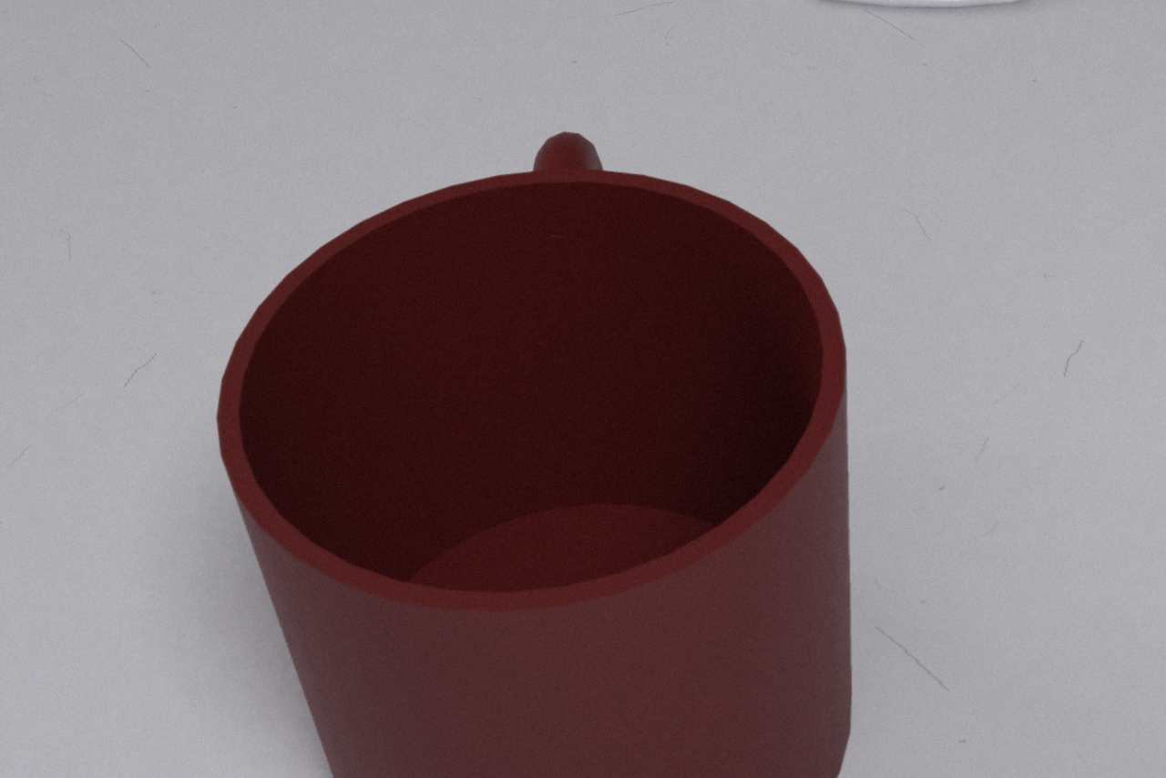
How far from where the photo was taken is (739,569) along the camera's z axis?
0.768 ft

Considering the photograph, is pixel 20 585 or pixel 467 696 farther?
pixel 20 585

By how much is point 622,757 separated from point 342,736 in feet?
0.141

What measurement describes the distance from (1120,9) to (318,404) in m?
0.234

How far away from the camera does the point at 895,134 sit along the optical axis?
40.6cm

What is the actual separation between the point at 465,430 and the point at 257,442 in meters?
0.057

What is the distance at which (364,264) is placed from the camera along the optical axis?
0.927 feet

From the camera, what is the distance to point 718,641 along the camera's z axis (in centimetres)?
24.0

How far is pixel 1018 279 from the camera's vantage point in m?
0.369

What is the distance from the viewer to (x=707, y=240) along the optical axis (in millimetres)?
280

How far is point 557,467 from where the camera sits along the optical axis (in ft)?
1.073

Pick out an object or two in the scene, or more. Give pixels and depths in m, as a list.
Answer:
- mug [554,460]: 0.326 m

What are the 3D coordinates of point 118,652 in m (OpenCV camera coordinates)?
(-0.080, 0.045, 0.327)

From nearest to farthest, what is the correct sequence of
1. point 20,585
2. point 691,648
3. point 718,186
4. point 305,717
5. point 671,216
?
point 691,648
point 671,216
point 305,717
point 20,585
point 718,186

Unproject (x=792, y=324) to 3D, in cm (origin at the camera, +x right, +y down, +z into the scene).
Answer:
(3.0, -0.9, 27.1)

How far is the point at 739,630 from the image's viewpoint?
242 mm

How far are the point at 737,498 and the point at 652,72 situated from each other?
0.146m

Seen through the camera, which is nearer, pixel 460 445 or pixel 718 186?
pixel 460 445
